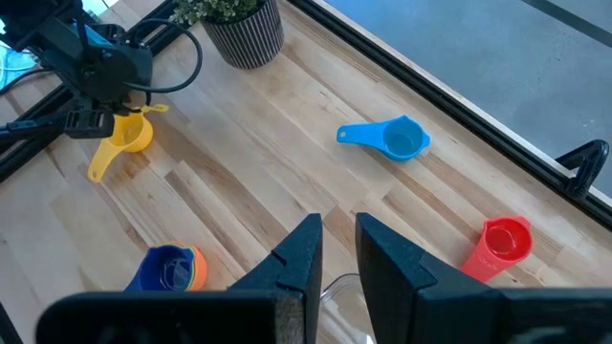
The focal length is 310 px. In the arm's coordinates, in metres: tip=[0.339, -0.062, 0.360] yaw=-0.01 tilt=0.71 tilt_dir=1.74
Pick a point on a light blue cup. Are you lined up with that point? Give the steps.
Light blue cup: pixel (396, 137)
Going straight down, the gripper lands at: (356, 268)
Gap right in the picture ≈ 0.071 m
Gap up in the picture ≈ 0.198 m
Picture right, in the arm's axes = (cos(yaw), sin(yaw)) = (cos(-0.01), sin(-0.01)) = (1.000, -0.010)
Picture up, in the arm's axes = (-sin(yaw), cos(yaw)) = (0.010, 1.000)
Move = gap right × picture right + gap up × picture up = 0.071 × (1.000, -0.010) + 0.198 × (0.010, 1.000) = (0.073, 0.197) m
Goal = tip + move = (0.339, -0.062) + (0.073, 0.197) = (0.412, 0.135) m
Length of the move = √(0.073² + 0.197²) = 0.210 m
Lined up (within 0.02 m)? 0.210 ≥ 0.02, so no
